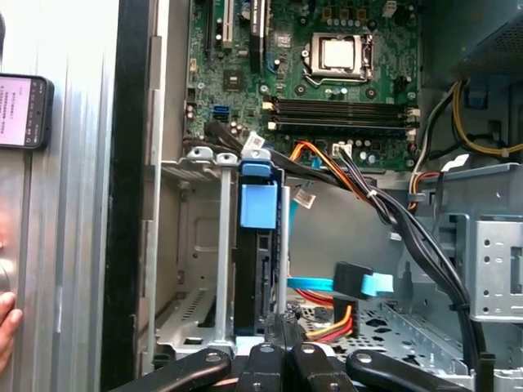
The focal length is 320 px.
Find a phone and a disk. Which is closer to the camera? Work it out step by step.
Phone: at (25, 110), depth ≈ 34.1 cm
Disk: at (261, 244), depth ≈ 20.3 cm
Compare the depths: 20.3 < 34.1
Answer: disk
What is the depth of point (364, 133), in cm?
33.5
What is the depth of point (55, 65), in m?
0.35
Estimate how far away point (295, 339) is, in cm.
13.5
